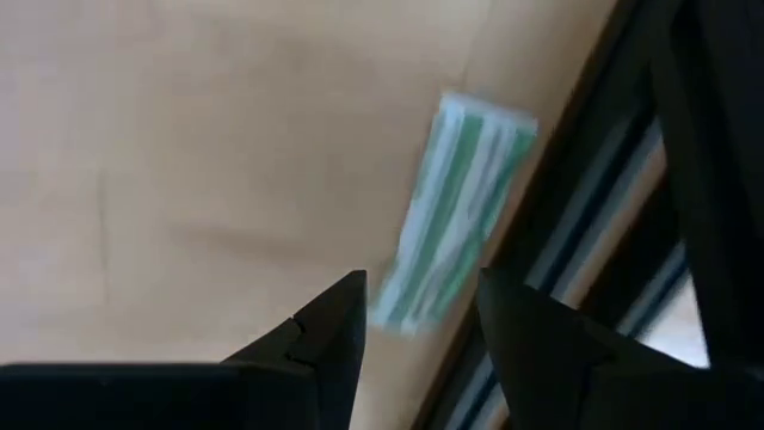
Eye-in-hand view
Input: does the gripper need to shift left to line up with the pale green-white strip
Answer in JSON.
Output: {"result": false}
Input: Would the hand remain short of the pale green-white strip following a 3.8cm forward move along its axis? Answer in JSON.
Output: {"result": false}
